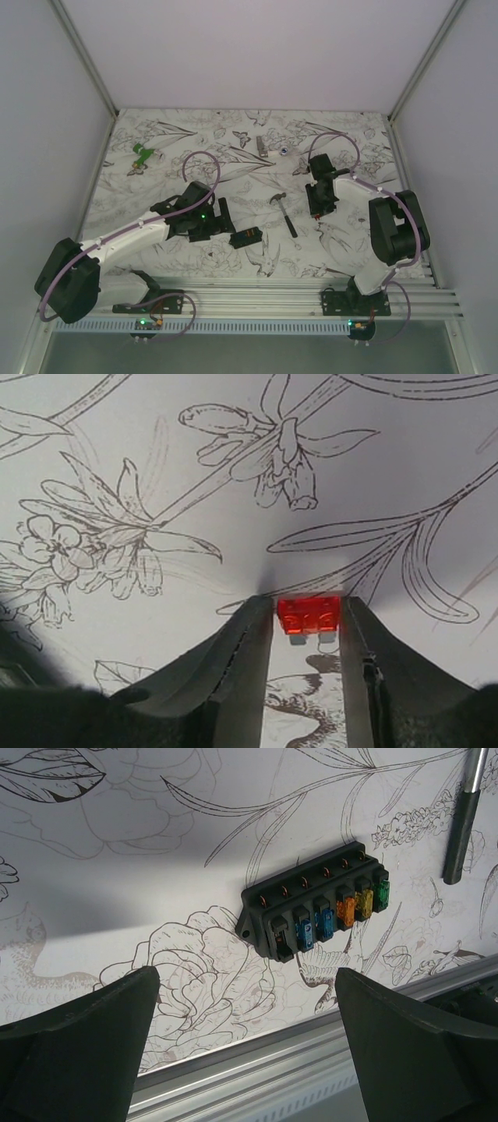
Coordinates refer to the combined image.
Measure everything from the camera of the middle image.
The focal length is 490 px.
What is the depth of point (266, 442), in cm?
12.0
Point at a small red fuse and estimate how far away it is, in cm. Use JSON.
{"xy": [308, 614], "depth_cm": 15.0}
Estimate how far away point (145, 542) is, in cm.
13.7
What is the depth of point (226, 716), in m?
0.07
